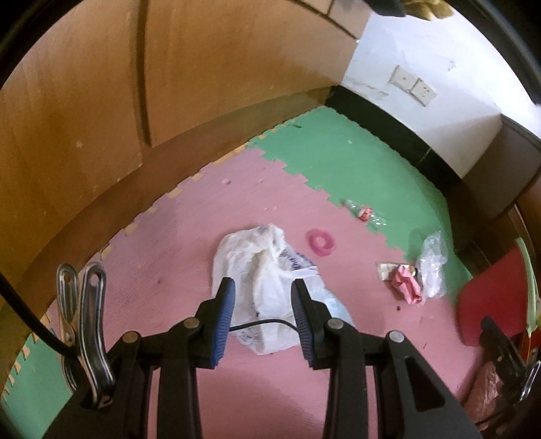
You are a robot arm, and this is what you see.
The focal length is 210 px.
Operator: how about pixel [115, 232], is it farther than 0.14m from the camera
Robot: Yes.
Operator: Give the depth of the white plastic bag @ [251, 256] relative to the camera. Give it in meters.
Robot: 0.252m.
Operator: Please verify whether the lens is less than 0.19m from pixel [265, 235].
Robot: No.
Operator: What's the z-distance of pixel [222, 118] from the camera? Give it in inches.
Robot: 12.6in.
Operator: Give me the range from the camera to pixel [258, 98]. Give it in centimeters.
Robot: 31.4cm.
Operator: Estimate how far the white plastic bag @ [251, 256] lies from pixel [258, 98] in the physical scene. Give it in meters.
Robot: 0.274m.
